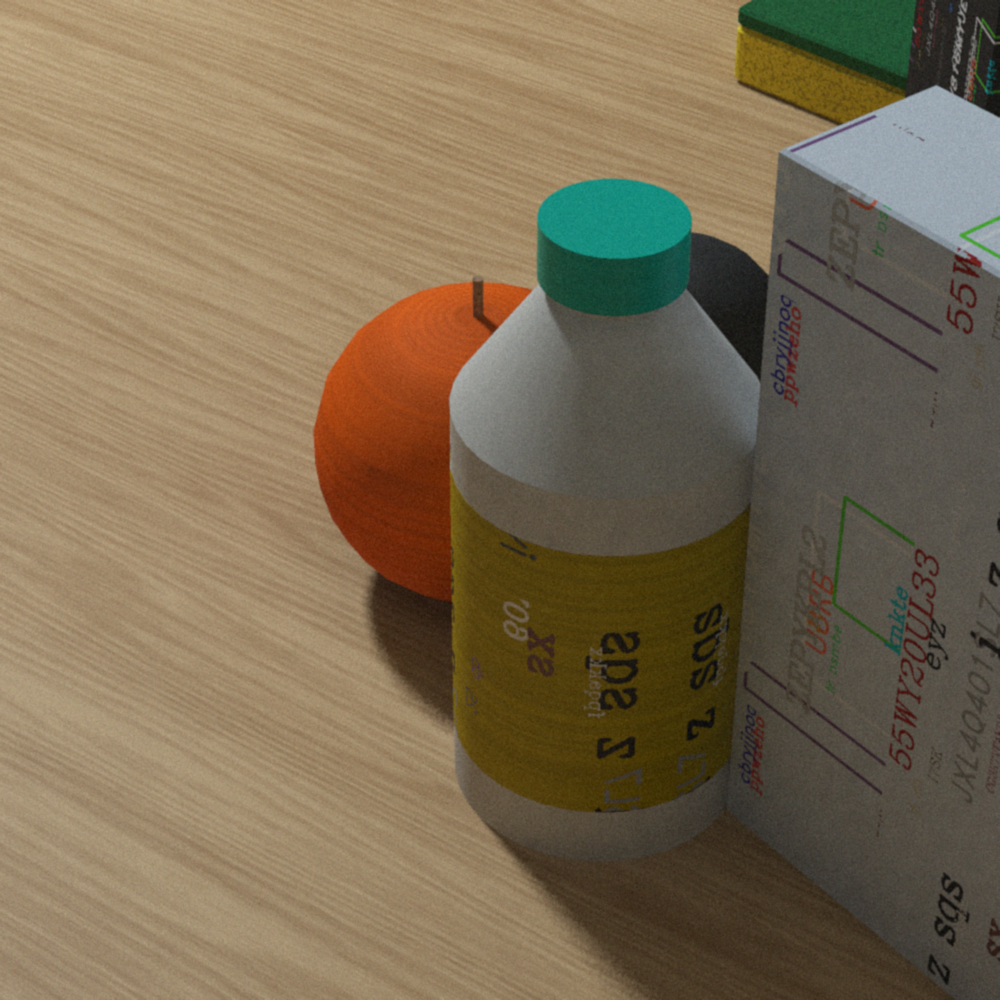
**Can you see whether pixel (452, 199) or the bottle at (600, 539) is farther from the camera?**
pixel (452, 199)

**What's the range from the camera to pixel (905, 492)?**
18.1 inches

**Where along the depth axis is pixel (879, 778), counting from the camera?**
19.8 inches

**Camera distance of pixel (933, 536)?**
18.0 inches

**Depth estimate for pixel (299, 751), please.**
22.4 inches

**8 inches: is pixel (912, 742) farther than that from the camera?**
yes

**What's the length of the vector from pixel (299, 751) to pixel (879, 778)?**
5.5 inches

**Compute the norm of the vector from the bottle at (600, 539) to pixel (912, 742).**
2.9 inches

